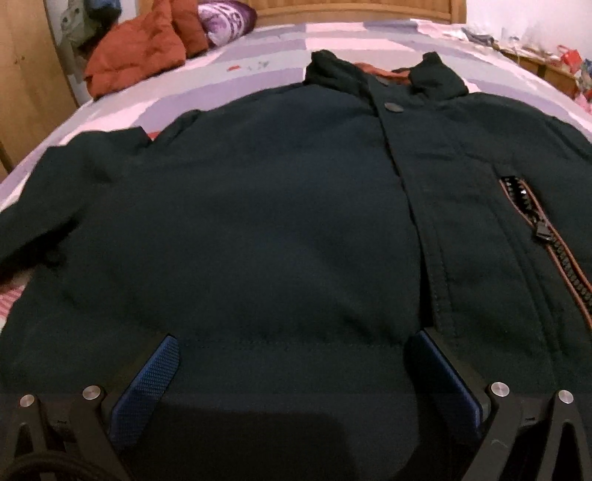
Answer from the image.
Operator: Which is closest to the camera between point (180,236) and point (171,377)?
Robot: point (171,377)
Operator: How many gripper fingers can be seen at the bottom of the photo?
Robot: Two fingers
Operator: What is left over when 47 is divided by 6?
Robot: The remainder is 5, because 6 times 7 is 42.
Operator: Depth check: is the dark green padded jacket at (259,222) in front of point (174,337) from the camera's point of view?
Robot: no
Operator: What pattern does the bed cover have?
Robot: It has a pattern of stripes or blocks in purple, white, grey and pink.
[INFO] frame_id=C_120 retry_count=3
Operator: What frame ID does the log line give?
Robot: C_120
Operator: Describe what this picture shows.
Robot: A dark jacket is spread out on a bed in front of a two-fingered gripper, with an orange-red garment and a wooden headboard further back.
